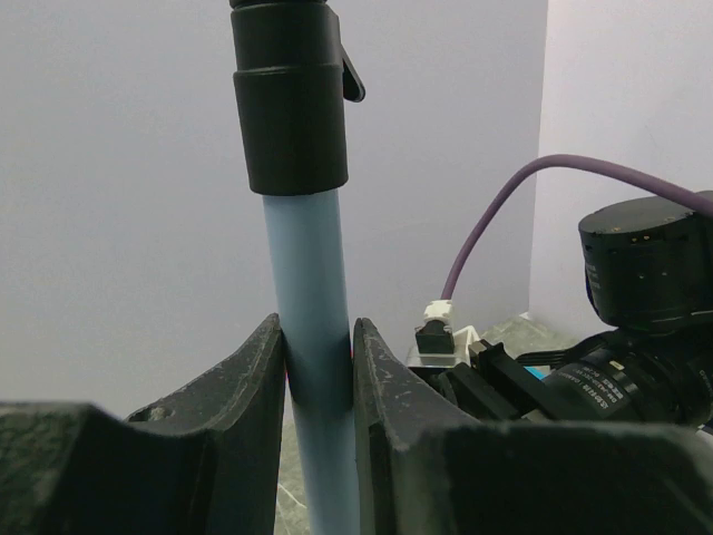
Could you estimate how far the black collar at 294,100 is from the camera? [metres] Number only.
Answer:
0.105
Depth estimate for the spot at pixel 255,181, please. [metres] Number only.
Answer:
0.114
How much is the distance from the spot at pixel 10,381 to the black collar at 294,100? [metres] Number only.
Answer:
0.532
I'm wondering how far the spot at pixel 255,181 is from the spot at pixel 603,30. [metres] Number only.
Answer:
0.773
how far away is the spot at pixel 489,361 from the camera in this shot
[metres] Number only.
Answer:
0.251
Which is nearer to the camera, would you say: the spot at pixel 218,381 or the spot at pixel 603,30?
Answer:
spot at pixel 218,381
